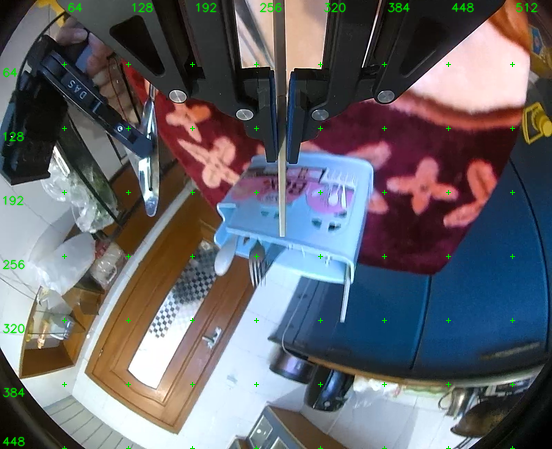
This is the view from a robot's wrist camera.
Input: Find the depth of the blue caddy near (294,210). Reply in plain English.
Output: Close to 22.8 cm.
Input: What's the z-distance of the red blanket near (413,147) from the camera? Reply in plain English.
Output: Maybe 20.0 cm.
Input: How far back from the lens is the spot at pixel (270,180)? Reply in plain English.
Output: Its depth is about 27.3 cm.
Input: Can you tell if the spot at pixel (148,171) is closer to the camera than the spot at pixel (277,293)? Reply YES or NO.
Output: YES
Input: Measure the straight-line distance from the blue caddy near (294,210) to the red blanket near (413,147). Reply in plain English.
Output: It comes to 15.6 cm.
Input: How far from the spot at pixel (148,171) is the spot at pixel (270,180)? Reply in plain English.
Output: Around 15.2 cm, point to point.
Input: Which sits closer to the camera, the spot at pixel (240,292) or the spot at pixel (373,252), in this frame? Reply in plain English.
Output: It looks like the spot at pixel (373,252) is nearer.
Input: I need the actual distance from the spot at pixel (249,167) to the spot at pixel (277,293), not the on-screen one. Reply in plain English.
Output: About 145.8 cm, straight-line.
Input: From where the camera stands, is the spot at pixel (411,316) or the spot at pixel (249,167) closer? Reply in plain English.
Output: That's the spot at pixel (249,167).
